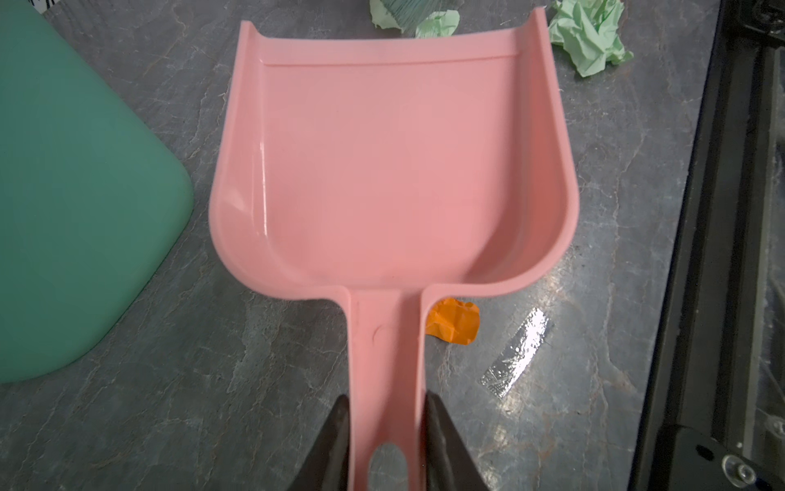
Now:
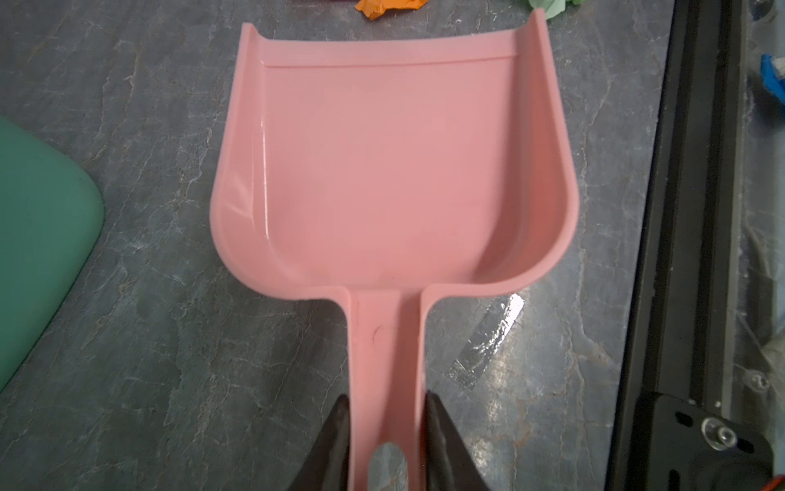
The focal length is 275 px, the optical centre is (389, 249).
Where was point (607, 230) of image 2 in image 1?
[636, 269]
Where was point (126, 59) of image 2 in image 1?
[222, 79]
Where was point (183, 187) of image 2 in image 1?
hidden
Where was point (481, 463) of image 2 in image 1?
[505, 468]
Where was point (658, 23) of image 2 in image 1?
[691, 87]
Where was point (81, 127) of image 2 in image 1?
[181, 131]
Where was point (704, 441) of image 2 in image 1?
[724, 477]
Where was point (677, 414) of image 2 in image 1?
[698, 447]
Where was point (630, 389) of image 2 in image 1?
[652, 419]
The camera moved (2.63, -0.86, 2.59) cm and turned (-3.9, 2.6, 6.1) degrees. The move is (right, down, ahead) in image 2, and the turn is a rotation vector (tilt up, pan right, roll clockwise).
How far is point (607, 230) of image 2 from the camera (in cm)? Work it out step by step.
Same point in image 1: (636, 269)
Lens distortion: small
With the camera's turn undone = (636, 269) rotated by (3.9, -2.6, -6.1) degrees = (614, 225)
Parallax in x = 614 − 607 = 7 px, too small to triangulate
Depth ≈ 20.8 cm
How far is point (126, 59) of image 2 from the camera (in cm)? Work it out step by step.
Same point in image 1: (222, 79)
Lens distortion: small, but non-square pixels can throw off triangulation
Depth ≈ 24.4 cm
